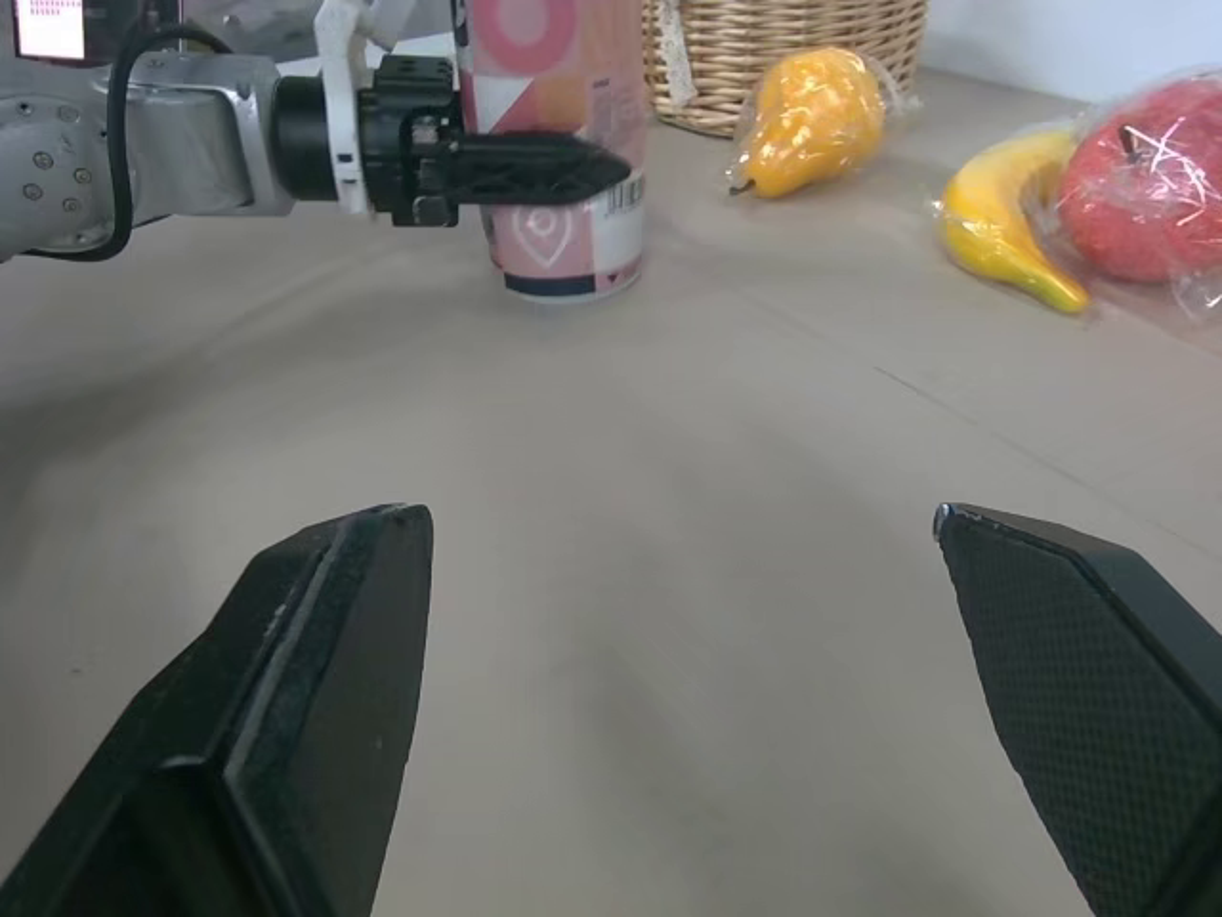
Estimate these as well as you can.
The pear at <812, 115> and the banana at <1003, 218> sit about 4.2 inches from each other.
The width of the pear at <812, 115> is 2.7 inches.
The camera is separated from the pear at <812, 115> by 14.6 inches.
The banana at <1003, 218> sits 12.9 inches from the camera.
